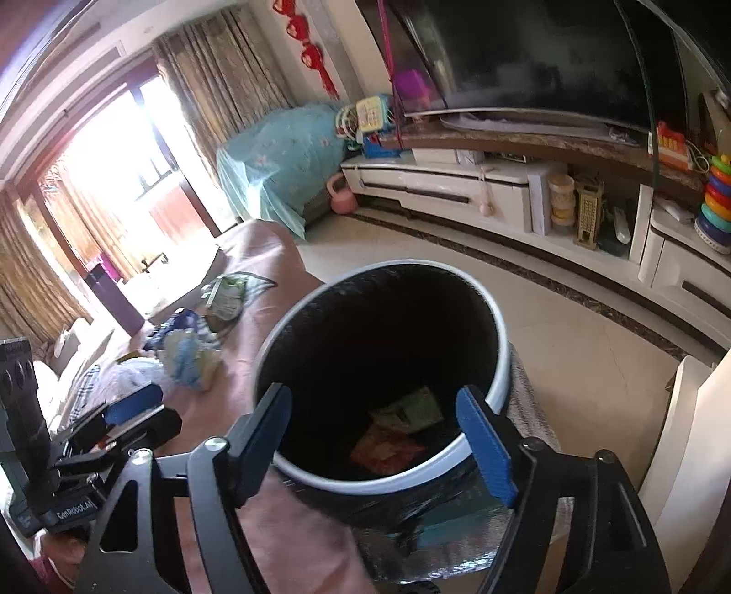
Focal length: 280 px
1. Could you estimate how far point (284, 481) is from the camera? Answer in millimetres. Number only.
167
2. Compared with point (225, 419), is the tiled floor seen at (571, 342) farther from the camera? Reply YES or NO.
YES
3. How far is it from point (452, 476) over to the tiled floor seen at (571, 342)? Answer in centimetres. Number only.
70.0
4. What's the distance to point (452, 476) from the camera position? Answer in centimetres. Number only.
13.9
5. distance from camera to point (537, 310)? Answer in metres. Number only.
0.742
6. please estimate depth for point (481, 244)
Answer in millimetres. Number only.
1046
